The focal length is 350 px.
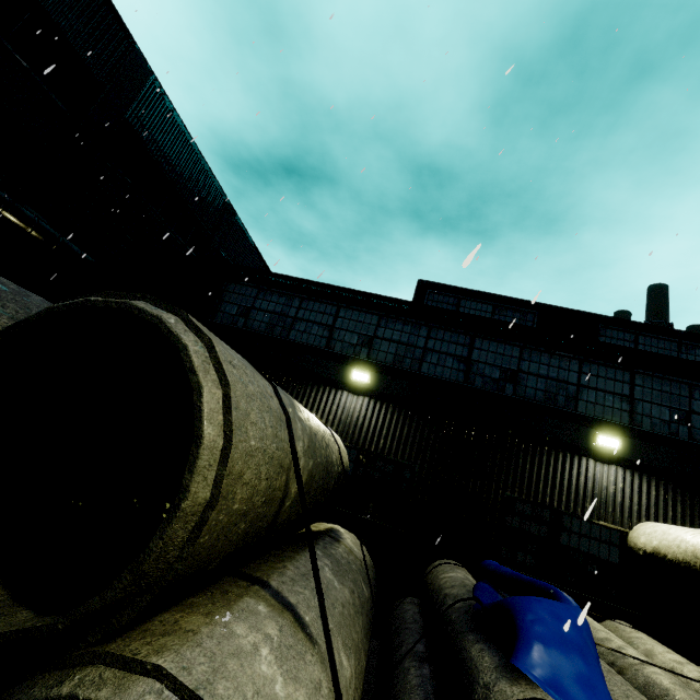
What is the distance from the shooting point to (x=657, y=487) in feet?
25.3

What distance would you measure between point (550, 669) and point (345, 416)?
6.50 meters

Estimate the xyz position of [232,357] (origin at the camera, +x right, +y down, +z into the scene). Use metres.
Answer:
(-0.83, 0.05, 2.46)

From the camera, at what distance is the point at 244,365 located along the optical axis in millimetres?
2662

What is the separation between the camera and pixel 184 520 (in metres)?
1.79

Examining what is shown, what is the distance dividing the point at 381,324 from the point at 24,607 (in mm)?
8796

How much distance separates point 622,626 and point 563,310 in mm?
9231

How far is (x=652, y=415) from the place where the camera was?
8367 millimetres

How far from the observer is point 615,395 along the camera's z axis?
862 cm

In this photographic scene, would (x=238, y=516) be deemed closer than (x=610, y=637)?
Yes

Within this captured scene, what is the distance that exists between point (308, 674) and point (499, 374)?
8160 millimetres

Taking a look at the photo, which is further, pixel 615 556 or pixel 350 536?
pixel 615 556

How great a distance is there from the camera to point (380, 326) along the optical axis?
10.0 m

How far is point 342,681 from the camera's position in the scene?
2.68 metres

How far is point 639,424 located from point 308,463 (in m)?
8.66

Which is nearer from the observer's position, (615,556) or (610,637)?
(610,637)

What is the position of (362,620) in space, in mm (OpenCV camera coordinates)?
(145, 3115, 4027)

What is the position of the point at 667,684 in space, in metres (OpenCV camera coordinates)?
(3.73, 3.92, 4.11)

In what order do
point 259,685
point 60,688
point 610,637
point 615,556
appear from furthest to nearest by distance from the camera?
1. point 615,556
2. point 610,637
3. point 259,685
4. point 60,688

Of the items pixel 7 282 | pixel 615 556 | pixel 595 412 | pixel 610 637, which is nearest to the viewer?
pixel 7 282

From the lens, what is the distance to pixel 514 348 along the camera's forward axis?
30.6 ft

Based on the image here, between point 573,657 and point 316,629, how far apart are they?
2317mm

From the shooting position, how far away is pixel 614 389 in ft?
28.5
